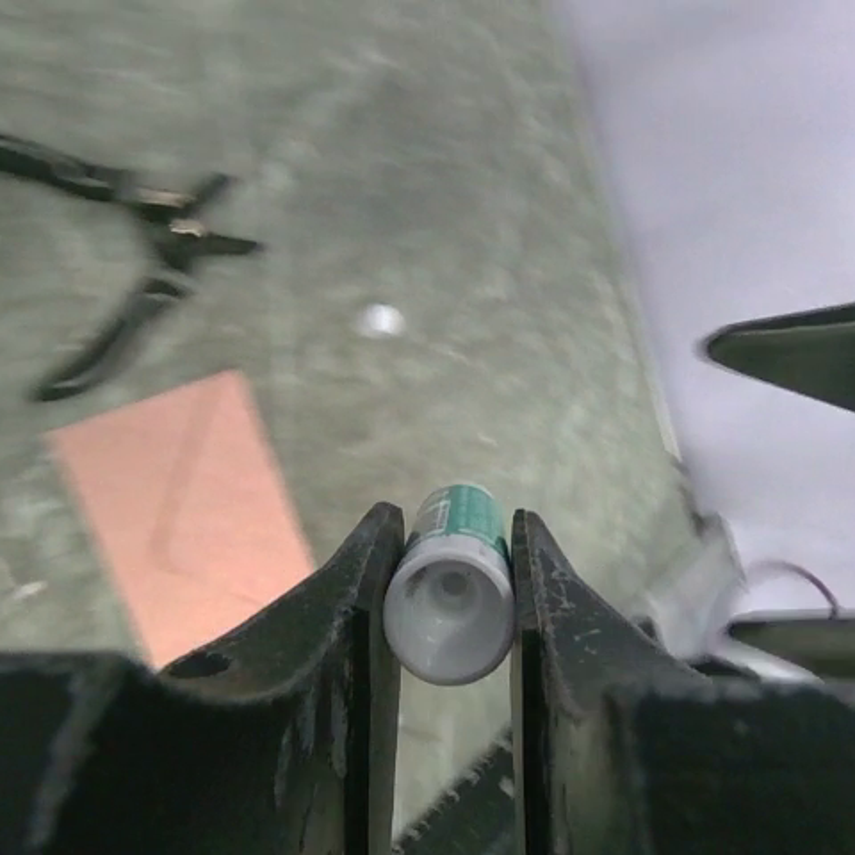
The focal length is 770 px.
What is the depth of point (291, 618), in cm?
9.0
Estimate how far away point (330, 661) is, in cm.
7.8
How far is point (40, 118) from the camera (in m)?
0.393
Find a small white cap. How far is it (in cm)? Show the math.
Location: (449, 604)
Endpoints: (448, 537), (448, 684)
Size in pixels = 684 - 537 = 147 px
Actual size ≈ 2.3 cm
Depth = focal length × actual size / size in pixels = 770 × 2.3 / 147 = 12.0 cm
